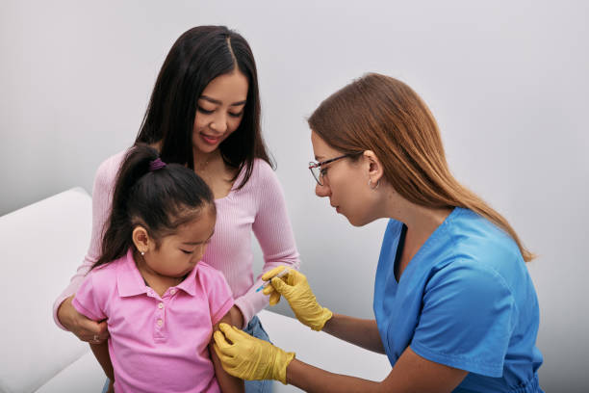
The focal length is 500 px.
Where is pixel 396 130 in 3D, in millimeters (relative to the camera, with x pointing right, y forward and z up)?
(217, 1058, 140)

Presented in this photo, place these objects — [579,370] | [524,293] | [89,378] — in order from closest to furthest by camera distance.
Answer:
[524,293], [89,378], [579,370]

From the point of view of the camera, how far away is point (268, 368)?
1.20 meters

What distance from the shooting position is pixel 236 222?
1295 millimetres

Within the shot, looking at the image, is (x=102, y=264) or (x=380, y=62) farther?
(x=380, y=62)

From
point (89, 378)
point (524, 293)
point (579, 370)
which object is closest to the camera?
point (524, 293)

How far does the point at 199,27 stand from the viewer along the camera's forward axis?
1.19 m

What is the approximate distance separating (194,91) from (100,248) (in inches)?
18.8

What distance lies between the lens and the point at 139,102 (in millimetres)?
2066

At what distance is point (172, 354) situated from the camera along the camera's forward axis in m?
1.11

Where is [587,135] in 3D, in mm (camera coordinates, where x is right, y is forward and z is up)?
(959, 1632, 200)

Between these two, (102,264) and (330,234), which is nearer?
(102,264)

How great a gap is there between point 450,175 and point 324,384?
561 millimetres

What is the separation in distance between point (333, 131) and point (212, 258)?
480mm

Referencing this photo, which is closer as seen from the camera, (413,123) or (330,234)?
(413,123)

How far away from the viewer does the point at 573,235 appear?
1.74 metres

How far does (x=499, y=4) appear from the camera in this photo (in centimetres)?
159

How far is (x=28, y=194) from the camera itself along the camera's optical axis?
7.65 ft

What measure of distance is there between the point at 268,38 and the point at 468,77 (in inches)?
28.4

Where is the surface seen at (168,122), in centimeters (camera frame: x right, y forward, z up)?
(-30, 118, 17)

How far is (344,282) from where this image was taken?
2.02 metres

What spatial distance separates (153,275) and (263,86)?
0.98m

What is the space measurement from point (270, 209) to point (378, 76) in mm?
476
